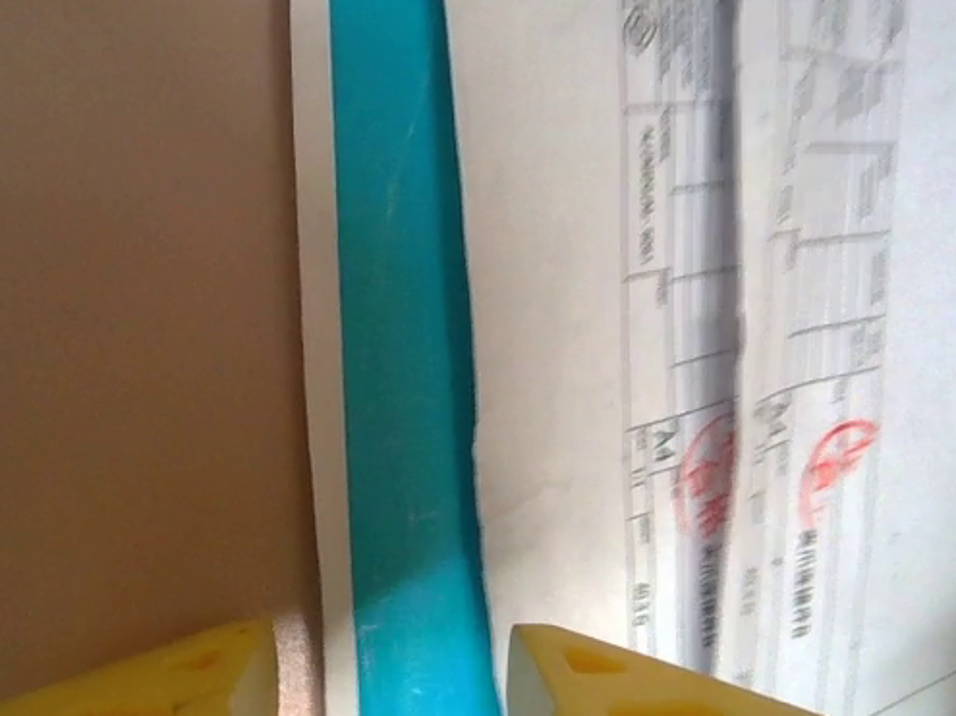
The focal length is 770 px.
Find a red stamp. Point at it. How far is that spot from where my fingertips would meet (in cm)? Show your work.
Where the fingertips would meet: at (392, 660), depth: about 9.4 cm
Red stamp: at (837, 456), depth: about 14.4 cm
Ahead = object depth - fingertip depth = 14.4 - 9.4 = 5.0 cm
Right of the fingertips: about 8.6 cm
Down from the fingertips: about -2.0 cm
Total distance = sqrt(ahead^2 + right^2 + down^2) = sqrt(5.0^2 + 8.6^2 + (-2.0)^2) = 10.1 cm
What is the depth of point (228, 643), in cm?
8.3
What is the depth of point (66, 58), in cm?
8.2
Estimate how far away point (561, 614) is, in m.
0.122
